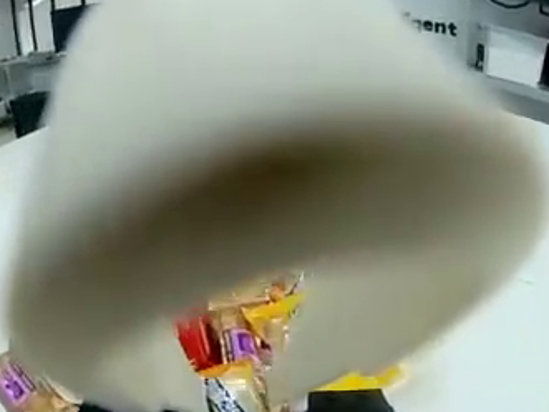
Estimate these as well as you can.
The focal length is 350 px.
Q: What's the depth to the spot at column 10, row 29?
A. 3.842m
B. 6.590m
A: A
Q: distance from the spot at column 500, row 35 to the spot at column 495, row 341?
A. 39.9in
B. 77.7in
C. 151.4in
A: B
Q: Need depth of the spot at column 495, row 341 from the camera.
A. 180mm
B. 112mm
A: A
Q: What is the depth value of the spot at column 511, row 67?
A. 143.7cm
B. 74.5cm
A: A
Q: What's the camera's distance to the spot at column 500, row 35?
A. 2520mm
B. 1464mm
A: B
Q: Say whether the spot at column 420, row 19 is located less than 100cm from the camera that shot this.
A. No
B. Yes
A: A
